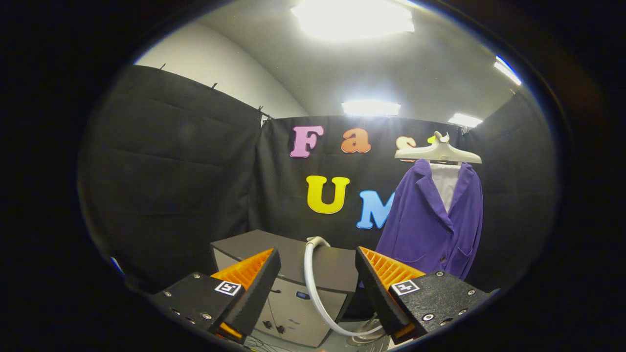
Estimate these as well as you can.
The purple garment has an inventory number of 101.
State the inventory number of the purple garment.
101
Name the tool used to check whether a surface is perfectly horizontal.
A spirit level
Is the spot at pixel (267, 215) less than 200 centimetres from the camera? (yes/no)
Yes.
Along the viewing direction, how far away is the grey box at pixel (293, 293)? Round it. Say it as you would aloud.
Thirty-five centimetres.
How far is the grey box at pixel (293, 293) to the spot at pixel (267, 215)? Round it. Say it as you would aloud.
Eighty-five centimetres.
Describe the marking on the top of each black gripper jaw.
Each jaw has a square black-and-white fiducial marker on it.
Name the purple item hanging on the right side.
A blazer or suit jacket
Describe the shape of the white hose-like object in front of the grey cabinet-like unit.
Long, thin and curved
